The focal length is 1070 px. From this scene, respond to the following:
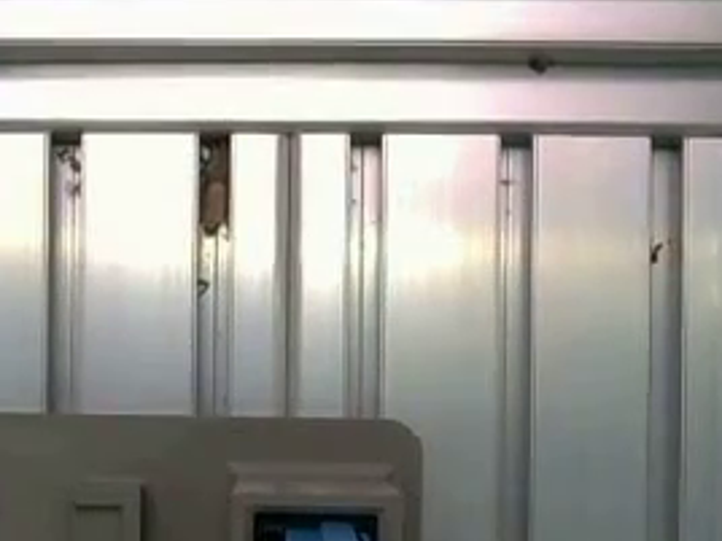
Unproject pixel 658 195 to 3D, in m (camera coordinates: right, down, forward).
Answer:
(0.079, -0.020, 0.297)

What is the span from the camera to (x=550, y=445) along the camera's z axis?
0.284 meters

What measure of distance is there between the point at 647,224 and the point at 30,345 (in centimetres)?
16.6

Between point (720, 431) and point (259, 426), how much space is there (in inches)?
4.78

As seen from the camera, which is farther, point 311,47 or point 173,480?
point 311,47

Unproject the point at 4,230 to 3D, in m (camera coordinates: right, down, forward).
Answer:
(-0.095, -0.011, 0.279)

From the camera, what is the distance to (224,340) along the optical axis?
282 mm

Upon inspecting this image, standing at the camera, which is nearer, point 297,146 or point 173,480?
point 173,480

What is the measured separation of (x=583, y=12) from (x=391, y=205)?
71 mm

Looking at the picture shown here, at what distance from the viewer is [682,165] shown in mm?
293

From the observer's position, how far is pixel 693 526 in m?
0.285

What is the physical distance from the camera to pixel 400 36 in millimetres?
288

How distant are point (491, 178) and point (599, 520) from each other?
95 millimetres

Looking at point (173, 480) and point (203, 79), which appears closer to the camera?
point (173, 480)

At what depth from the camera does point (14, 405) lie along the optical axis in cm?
27.4

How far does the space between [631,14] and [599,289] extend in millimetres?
72

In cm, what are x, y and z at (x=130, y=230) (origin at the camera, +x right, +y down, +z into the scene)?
(-6.1, -1.1, 28.2)

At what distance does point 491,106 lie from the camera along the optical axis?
0.953 feet

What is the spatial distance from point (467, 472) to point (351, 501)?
5.3 cm

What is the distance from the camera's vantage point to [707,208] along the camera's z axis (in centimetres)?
29.4

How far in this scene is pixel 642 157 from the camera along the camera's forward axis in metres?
0.293
